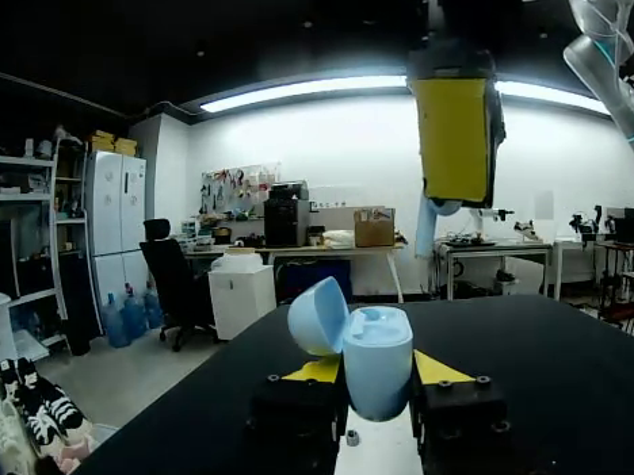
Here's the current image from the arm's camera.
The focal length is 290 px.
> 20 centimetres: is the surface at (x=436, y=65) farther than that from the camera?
No
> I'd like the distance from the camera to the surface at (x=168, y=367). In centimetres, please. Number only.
182
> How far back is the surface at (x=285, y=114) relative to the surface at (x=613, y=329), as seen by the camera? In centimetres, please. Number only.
307
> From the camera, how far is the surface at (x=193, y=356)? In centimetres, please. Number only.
203
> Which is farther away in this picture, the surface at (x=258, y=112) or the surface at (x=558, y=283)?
surface at (x=258, y=112)
